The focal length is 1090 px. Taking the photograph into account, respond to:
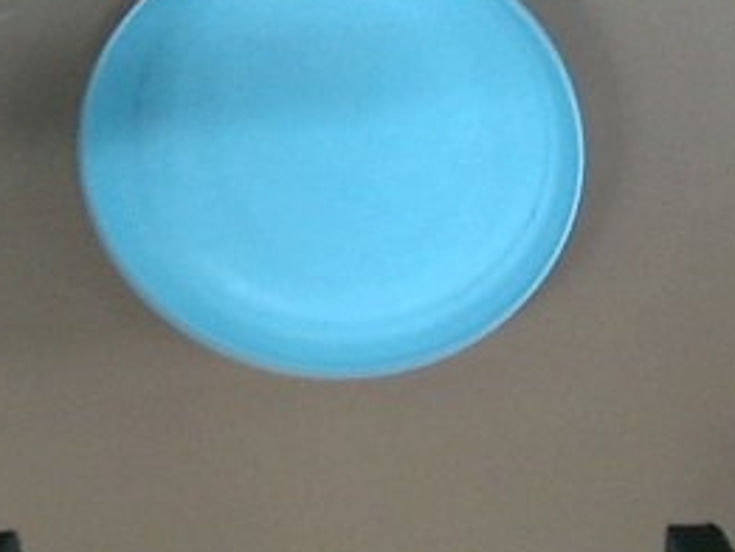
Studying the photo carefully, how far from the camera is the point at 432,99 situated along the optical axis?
43.7 cm

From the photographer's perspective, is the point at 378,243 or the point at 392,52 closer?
the point at 392,52

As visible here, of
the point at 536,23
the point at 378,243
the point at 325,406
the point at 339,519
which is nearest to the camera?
the point at 536,23

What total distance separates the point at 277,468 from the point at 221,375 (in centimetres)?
6.0

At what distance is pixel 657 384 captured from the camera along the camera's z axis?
20.06 inches

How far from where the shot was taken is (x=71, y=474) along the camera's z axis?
1.803 feet

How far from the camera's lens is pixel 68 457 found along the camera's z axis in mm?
544

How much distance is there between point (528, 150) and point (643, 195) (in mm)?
55

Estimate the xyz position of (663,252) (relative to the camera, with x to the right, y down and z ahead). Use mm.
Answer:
(129, -11, 472)

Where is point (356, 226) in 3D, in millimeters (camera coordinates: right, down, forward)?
(-4, -22, 469)

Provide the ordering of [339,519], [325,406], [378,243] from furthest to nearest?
1. [339,519]
2. [325,406]
3. [378,243]

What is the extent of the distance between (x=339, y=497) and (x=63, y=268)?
17.5 cm

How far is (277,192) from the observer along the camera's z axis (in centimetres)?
46.2

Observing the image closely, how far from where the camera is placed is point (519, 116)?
17.25 inches

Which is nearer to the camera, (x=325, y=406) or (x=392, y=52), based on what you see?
(x=392, y=52)

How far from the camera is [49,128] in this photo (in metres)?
0.452

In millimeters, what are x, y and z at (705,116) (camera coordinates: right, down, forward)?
(139, -65, 438)

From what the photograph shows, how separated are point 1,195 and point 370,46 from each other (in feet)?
0.564

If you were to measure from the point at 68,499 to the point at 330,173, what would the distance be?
224 millimetres

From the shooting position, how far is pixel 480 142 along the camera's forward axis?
0.446 metres

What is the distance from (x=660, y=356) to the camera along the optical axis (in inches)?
19.72

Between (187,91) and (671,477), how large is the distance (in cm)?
29.7
